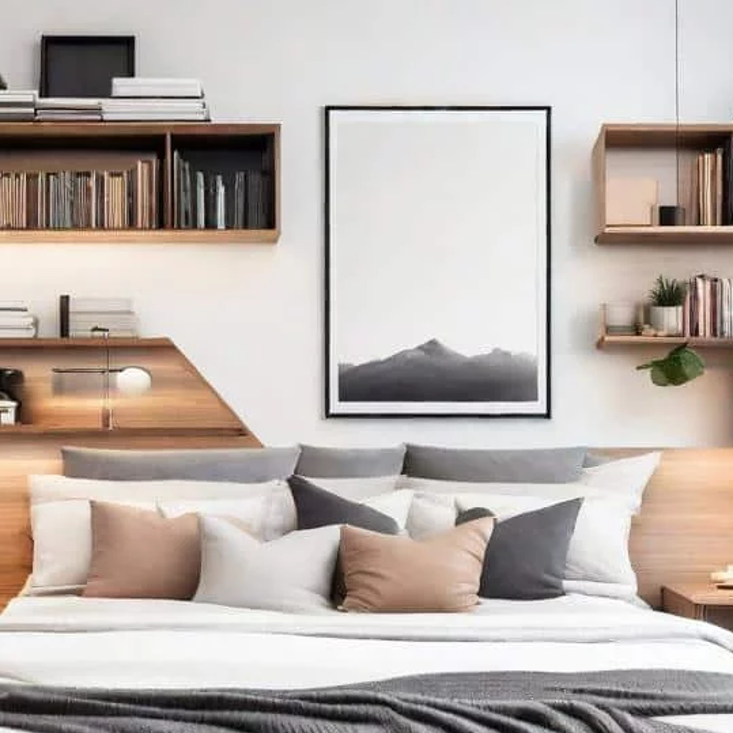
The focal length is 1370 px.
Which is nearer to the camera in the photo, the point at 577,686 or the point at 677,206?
the point at 577,686

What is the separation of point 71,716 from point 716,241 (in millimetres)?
2905

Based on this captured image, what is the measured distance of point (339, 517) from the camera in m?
4.05

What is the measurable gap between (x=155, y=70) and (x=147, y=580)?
181cm

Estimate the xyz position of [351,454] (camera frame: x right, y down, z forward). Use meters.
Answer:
(-0.05, 0.29, 4.52)

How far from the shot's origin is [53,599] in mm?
3897

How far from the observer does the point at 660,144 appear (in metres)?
4.71

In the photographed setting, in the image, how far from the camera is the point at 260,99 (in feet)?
15.4

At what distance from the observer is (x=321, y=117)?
185 inches

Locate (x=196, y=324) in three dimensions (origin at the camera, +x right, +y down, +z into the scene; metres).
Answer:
(-0.58, -0.14, 4.67)

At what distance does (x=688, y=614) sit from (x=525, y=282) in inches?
48.0

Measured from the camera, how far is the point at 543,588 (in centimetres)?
394

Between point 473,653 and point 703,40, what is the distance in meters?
2.57

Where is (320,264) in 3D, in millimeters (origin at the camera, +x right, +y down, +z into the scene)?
(-159, -347, 4690)

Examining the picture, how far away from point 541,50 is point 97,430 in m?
1.98

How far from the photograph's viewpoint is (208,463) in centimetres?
441

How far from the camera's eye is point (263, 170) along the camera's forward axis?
15.2ft

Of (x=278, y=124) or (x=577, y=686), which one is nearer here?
(x=577, y=686)

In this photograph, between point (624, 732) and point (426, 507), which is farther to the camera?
point (426, 507)

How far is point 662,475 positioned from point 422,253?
1.10 metres

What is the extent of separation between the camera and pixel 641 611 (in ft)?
12.2
